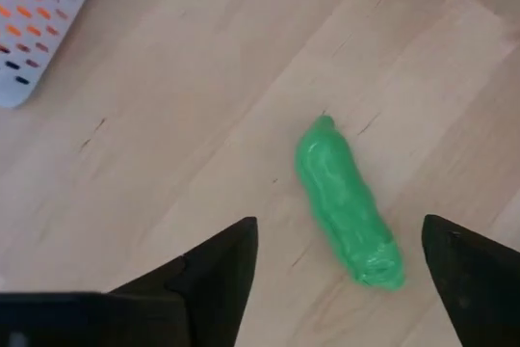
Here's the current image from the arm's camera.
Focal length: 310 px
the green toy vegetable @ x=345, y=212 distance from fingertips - 3 cm.
